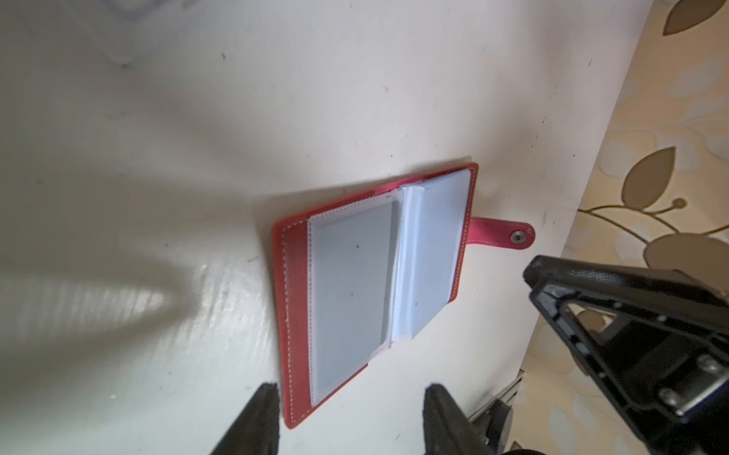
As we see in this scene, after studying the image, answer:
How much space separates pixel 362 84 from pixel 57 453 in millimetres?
152

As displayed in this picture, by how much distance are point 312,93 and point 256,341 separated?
0.095 meters

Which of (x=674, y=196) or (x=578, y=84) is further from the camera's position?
(x=674, y=196)

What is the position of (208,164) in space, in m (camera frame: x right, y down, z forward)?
(-0.049, -0.018, 0.094)

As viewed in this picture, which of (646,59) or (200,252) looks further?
(646,59)

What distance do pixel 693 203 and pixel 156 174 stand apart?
74.1 centimetres

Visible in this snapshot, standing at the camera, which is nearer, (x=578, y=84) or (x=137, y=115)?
(x=137, y=115)

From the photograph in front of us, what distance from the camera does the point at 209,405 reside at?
0.119 metres

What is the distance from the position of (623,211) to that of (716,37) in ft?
0.955

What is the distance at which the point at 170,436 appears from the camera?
11.0cm

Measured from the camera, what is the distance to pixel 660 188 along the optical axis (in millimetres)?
549

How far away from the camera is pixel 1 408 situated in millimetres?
75

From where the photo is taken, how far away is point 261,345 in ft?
0.423

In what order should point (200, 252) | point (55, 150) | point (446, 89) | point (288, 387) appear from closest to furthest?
point (55, 150) → point (200, 252) → point (288, 387) → point (446, 89)

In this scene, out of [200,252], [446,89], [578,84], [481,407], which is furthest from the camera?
[481,407]

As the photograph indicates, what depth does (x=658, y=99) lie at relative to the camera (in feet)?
1.844

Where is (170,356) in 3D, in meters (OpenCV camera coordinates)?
(-0.067, 0.041, 0.102)

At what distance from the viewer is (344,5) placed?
0.361 feet

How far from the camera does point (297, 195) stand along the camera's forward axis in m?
0.120

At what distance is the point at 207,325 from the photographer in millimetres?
109

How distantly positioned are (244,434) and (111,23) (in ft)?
0.314

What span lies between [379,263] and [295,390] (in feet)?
0.236

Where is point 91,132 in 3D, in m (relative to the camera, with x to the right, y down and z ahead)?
(-0.067, -0.022, 0.072)
